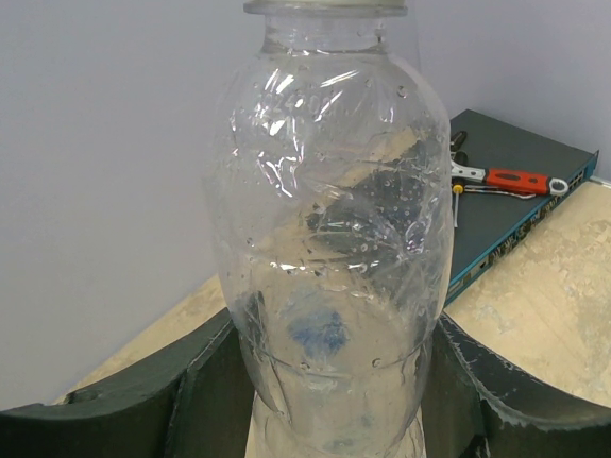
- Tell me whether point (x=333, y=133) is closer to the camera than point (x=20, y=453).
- No
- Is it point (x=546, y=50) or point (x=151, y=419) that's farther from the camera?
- Point (x=546, y=50)
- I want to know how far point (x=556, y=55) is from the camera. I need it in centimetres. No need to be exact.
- 74 cm
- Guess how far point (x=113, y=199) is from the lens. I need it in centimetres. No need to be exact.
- 67 cm
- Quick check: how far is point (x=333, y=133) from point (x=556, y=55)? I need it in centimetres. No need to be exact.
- 83 cm
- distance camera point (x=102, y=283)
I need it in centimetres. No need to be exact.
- 71 cm
